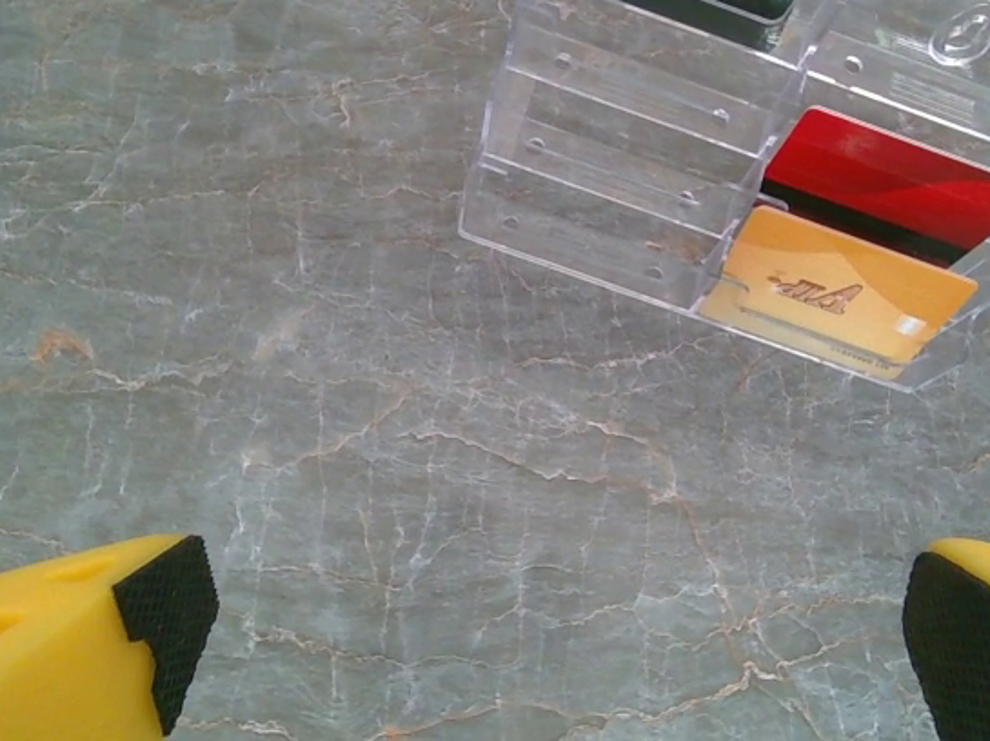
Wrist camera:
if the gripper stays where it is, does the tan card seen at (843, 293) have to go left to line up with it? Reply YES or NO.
YES
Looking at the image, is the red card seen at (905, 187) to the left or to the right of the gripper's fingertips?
right
